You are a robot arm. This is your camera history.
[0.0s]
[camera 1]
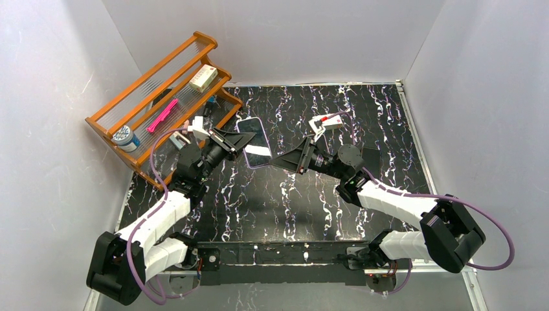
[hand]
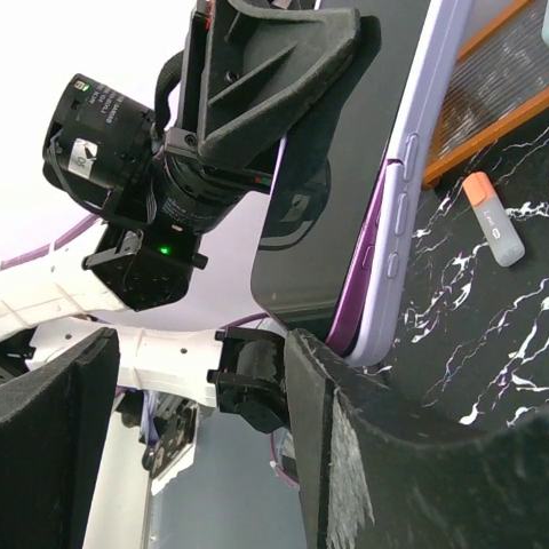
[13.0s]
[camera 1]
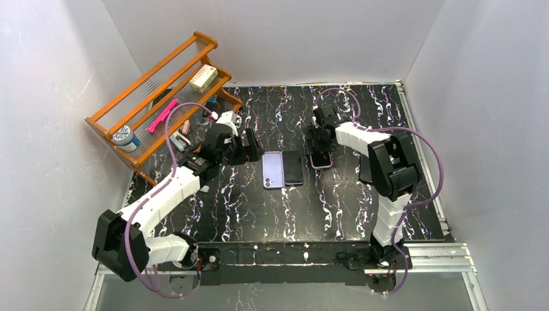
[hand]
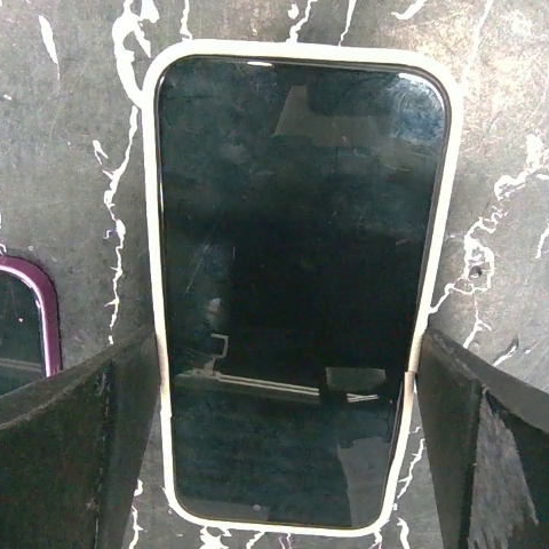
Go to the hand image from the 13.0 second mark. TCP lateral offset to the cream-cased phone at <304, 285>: 0.5 cm to the right
